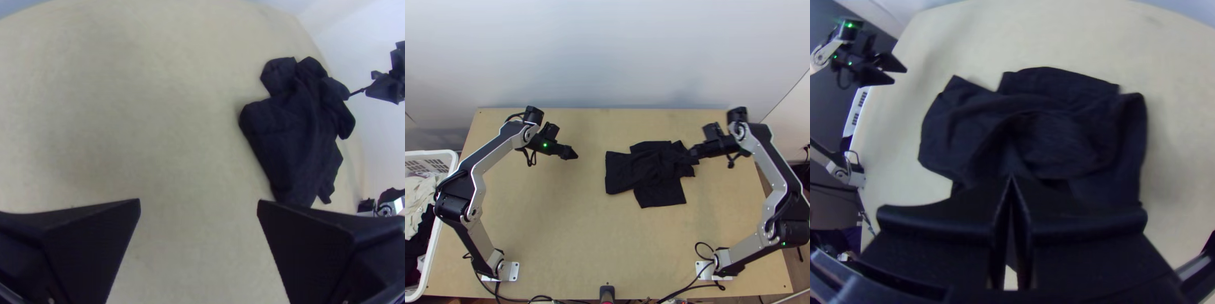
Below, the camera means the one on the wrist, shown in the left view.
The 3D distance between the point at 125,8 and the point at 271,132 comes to 0.251 m.
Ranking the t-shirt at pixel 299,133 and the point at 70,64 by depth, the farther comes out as the t-shirt at pixel 299,133.
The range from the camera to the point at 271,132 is 0.236 m.
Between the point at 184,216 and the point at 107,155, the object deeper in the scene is the point at 184,216.
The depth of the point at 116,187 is 0.156 m.
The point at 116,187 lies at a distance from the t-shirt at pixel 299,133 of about 0.244 m.
